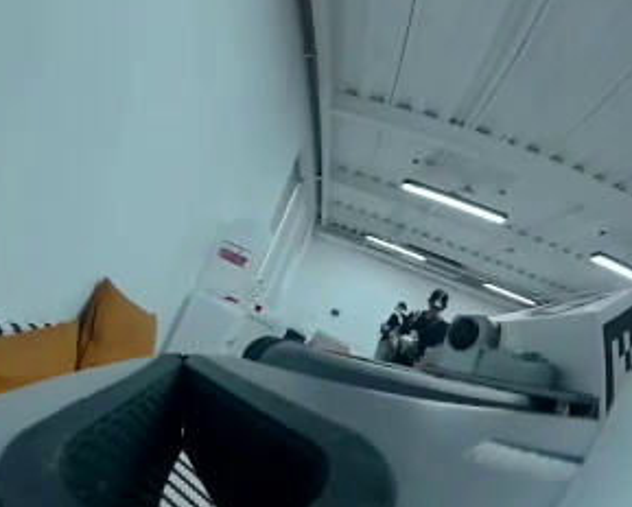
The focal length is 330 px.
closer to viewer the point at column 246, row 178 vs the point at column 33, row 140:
the point at column 33, row 140
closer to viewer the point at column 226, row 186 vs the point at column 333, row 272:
the point at column 226, row 186
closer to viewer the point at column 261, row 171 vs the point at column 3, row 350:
the point at column 3, row 350
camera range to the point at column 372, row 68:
8.4 ft
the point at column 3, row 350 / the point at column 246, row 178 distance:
5.7 ft
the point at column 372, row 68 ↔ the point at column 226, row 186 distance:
5.5 ft
